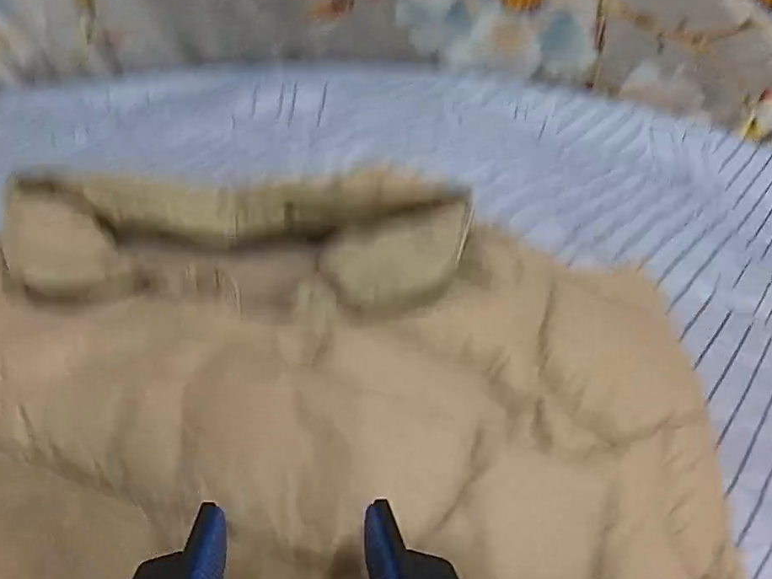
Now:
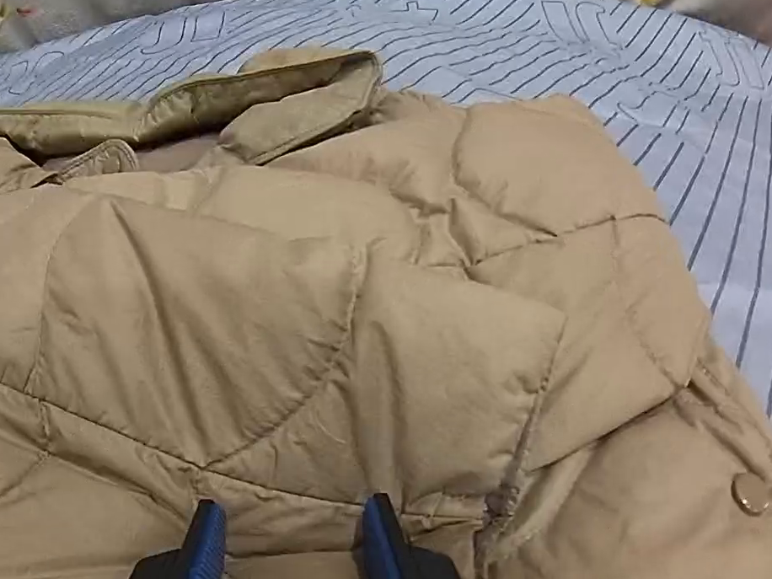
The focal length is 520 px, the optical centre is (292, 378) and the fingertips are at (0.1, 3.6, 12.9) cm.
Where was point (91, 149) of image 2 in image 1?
[181, 249]
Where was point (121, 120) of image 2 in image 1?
[212, 215]
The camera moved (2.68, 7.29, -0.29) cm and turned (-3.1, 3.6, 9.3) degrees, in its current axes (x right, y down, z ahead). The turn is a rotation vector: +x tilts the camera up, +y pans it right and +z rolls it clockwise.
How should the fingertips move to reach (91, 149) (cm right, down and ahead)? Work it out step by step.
Same point in image 1: (181, 249)
Lens distortion: too large to triangulate
Estimated depth ≈ 25.5 cm
Right of the camera ≈ -11.3 cm
Down from the camera ≈ -12.9 cm
From the fingertips = (right, down, depth) - fingertips = (-11.3, -12.9, 25.5) - (0.1, 3.6, 12.9) = (-11.4, -16.5, 12.6) cm
Is that point where the fingertips would close? no
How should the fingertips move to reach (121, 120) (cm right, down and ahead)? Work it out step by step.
Same point in image 1: (212, 215)
Lens distortion: too large to triangulate
Estimated depth ≈ 26.6 cm
Right of the camera ≈ -10.0 cm
Down from the camera ≈ -15.1 cm
From the fingertips = (right, down, depth) - fingertips = (-10.0, -15.1, 26.6) - (0.1, 3.6, 12.9) = (-10.1, -18.7, 13.7) cm
Is that point where the fingertips would close? no
